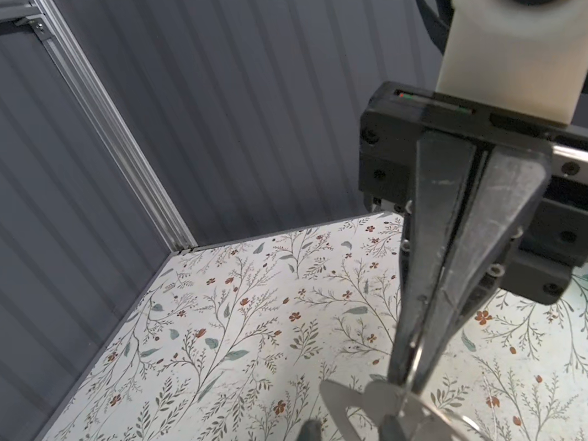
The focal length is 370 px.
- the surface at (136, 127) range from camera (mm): 765
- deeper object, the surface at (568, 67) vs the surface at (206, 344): surface at (206, 344)
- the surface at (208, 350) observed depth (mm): 540
